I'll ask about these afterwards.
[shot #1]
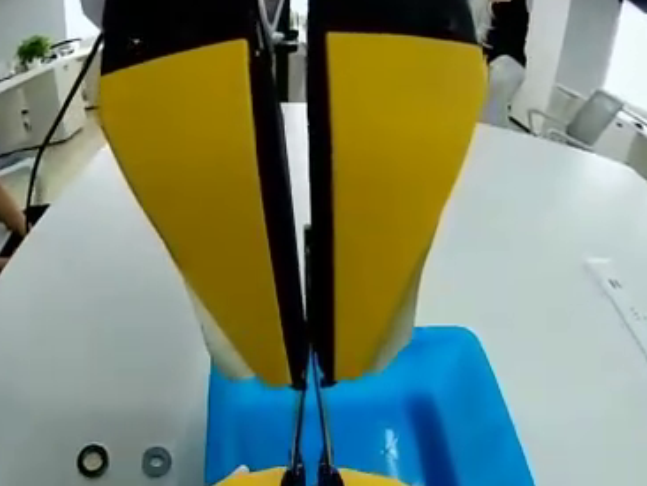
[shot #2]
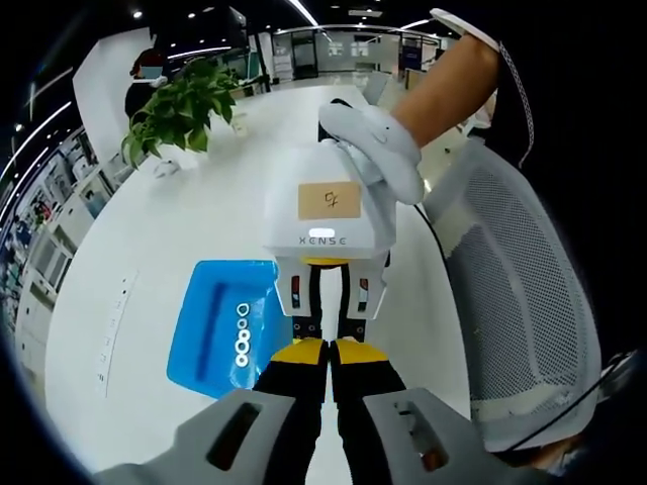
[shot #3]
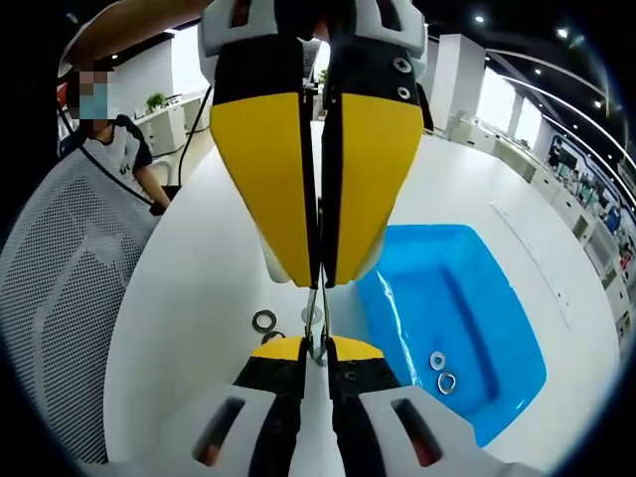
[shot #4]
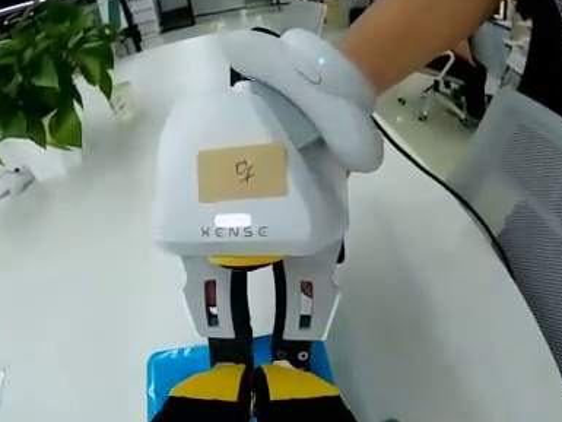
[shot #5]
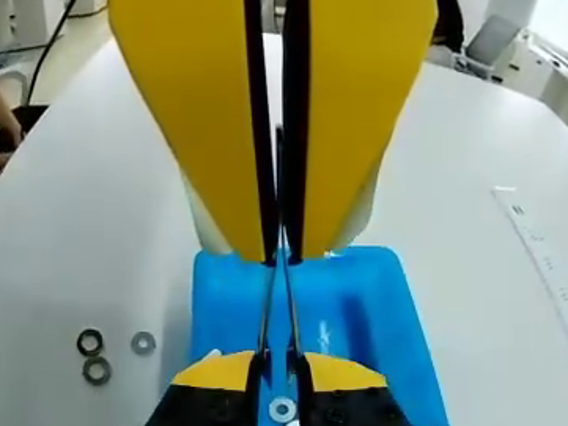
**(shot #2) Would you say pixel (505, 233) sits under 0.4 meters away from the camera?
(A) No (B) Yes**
B

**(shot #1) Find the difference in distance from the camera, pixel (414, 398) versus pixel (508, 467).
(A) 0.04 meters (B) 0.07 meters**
B

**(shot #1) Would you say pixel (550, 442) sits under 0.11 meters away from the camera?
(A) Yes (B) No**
B

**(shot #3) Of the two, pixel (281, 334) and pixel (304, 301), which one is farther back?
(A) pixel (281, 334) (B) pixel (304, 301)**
B

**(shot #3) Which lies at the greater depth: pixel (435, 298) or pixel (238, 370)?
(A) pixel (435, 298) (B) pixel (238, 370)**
A

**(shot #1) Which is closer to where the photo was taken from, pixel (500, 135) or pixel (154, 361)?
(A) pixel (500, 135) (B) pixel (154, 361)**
B

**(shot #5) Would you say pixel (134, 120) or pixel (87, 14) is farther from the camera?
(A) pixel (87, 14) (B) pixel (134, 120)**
A

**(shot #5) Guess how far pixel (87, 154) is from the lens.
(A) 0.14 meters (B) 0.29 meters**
B

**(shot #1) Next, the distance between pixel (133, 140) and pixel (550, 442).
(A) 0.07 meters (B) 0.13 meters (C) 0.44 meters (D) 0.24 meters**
D

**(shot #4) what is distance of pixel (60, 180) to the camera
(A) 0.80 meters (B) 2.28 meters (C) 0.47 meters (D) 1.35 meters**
C

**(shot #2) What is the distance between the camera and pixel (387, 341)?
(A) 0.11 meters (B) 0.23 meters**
B

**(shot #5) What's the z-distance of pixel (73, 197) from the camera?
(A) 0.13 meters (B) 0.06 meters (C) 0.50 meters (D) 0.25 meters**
D

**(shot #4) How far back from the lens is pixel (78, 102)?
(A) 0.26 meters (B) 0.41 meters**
B

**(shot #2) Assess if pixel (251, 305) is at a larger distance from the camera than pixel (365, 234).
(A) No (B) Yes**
B

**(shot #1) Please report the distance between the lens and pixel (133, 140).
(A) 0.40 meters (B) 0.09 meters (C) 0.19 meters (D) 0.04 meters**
D

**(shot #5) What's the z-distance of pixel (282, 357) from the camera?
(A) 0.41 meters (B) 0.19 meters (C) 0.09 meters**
B

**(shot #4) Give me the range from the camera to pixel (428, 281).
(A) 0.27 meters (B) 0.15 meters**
A

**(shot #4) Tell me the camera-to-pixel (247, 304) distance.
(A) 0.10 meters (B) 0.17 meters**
B

